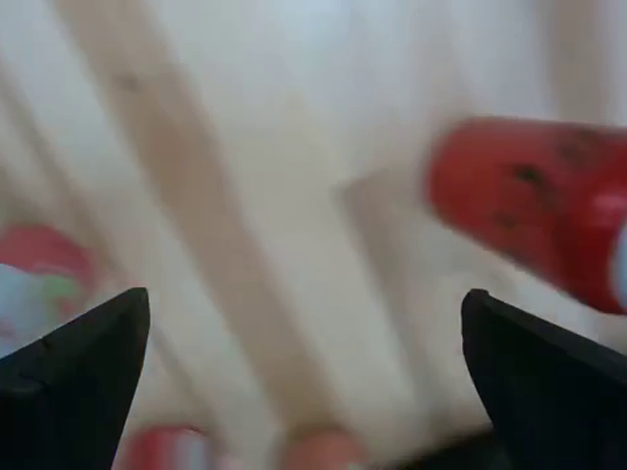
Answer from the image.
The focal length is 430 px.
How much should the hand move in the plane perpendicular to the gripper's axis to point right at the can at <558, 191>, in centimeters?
Right by 8.9 cm, up by 2.0 cm.

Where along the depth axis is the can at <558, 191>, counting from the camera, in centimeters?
14.4 cm.

